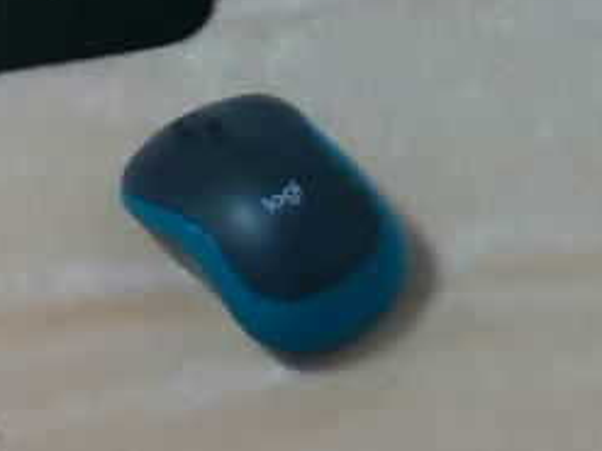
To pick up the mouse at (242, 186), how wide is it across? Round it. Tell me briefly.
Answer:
Around 0.05 m across.
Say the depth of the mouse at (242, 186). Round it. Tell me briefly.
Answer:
0.40 m, roughly.
